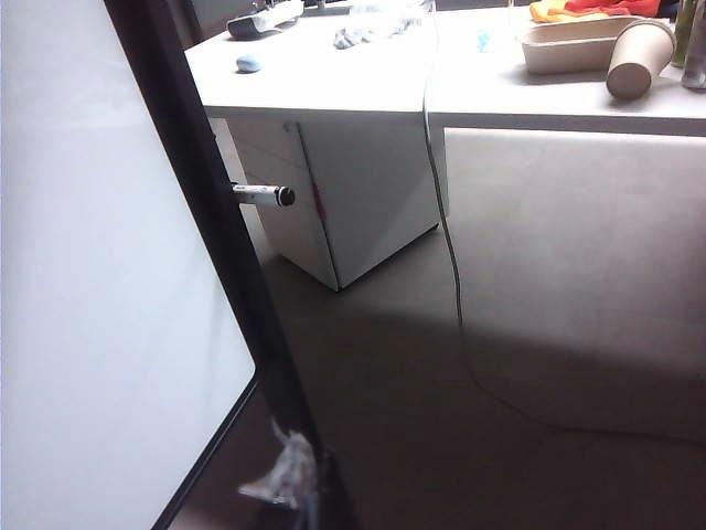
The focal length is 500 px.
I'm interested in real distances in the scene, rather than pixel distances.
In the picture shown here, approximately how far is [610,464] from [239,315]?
93.7 centimetres

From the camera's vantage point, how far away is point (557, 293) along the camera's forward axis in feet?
4.78

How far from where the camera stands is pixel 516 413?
117.5cm

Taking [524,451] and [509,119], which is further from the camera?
[524,451]

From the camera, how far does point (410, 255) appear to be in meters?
1.71

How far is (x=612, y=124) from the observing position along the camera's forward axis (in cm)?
66.7

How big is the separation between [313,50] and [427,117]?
0.47m

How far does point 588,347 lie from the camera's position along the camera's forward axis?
4.227ft

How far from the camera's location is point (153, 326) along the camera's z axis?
36.2cm

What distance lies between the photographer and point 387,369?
134.0cm

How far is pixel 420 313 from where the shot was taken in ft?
4.87

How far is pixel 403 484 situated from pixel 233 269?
2.724ft

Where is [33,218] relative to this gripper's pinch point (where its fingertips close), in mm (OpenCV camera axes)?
(-169, -64, 178)

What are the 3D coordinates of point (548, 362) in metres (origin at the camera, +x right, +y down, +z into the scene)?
(0.472, 0.244, 1.271)

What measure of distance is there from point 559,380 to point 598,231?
2.120 ft

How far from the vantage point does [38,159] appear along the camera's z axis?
0.891 feet

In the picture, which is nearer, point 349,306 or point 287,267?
point 349,306

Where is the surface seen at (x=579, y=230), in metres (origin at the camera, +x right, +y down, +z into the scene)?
(0.719, -0.119, 1.662)

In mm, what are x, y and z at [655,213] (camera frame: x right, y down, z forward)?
(971, -174, 1666)

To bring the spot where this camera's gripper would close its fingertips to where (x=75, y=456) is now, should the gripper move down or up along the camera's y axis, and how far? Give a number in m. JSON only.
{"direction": "down", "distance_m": 0.080}

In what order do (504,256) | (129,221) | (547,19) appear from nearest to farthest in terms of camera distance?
1. (129,221)
2. (547,19)
3. (504,256)

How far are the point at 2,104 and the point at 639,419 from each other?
124.7 cm

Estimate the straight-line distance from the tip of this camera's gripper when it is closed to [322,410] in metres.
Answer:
1.23

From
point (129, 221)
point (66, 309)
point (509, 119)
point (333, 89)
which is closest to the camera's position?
point (66, 309)

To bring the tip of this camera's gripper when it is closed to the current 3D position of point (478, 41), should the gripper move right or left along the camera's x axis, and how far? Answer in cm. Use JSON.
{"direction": "right", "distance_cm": 23.5}

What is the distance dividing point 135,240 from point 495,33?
905mm
